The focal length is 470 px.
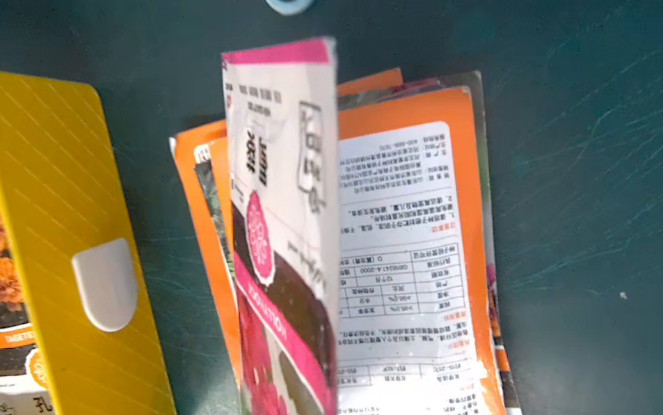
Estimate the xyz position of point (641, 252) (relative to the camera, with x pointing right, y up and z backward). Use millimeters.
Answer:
(124, -17, -193)

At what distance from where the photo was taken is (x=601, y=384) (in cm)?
20.1

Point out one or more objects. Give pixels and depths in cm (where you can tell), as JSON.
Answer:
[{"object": "open drawer", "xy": [65, 186], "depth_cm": 20.7}, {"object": "magenta seed bag", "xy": [281, 273]}]

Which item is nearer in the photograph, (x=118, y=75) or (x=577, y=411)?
(x=577, y=411)

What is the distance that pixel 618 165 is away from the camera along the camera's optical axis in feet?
0.628

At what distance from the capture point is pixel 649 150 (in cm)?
18.8

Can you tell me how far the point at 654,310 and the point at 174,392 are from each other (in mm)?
233

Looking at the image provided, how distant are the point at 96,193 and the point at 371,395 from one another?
15.9 centimetres

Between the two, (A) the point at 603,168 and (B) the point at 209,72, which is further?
(B) the point at 209,72

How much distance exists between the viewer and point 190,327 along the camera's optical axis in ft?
0.803

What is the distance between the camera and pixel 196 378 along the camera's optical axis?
0.248 m

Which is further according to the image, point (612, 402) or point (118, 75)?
point (118, 75)

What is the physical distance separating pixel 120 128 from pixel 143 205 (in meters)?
0.038

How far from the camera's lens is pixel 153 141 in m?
0.237

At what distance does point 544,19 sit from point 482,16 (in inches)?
0.91

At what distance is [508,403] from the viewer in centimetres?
20.2

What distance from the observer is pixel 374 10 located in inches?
8.10

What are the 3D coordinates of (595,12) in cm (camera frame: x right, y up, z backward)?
(10.0, 6.8, -18.8)
